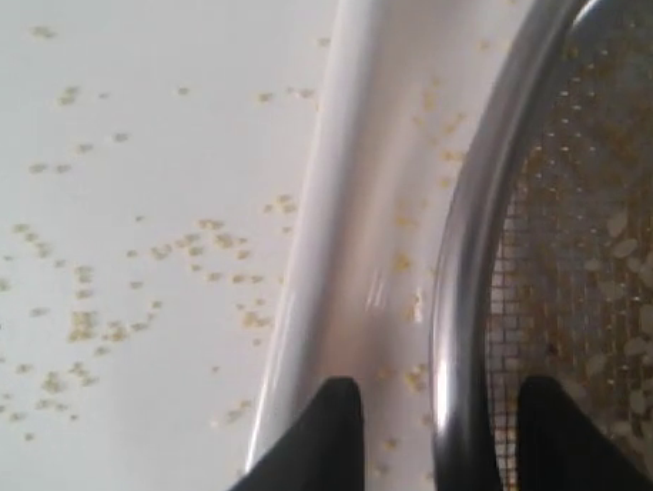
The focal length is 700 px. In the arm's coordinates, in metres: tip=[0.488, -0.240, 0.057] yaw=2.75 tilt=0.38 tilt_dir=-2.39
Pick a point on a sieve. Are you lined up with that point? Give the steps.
Sieve: pixel (640, 16)
Going straight down, the gripper lands at: (418, 397)
Error right in the image: about 0.039 m
Error up in the image: about 0.072 m
Image right, in the arm's axes = (cos(yaw), sin(yaw)) = (cos(2.75), sin(2.75)) = (-0.924, 0.382)
Image up, in the arm's axes = (-sin(yaw), cos(yaw)) = (-0.382, -0.924)
Move = error right * image right + error up * image up = 0.039 * (-0.924, 0.382) + 0.072 * (-0.382, -0.924) = (-0.064, -0.052) m
Goal = tip + move = (0.488, -0.240) + (-0.064, -0.052) = (0.424, -0.292) m
Length of the move = sqrt((-0.064)^2 + (-0.052)^2) = 0.082 m
Lined up (within 0.02 m)? 0.082 >= 0.02, so no
